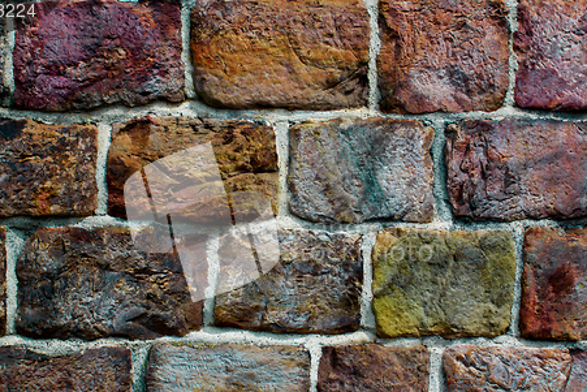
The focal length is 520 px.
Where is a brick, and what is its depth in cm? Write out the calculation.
Location: (100, 287)
Edge pixels: (17, 275), (202, 302)
Size in the image = √((202 - 17)² + (302 - 275)²) = 187 px
Real size ≈ 35.0 cm
Distance = focal length × real size / size in the image = 520 × 35.0 / 187 = 97.3 cm
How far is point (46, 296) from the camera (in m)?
0.971
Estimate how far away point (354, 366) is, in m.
0.988
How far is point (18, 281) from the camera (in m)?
0.976
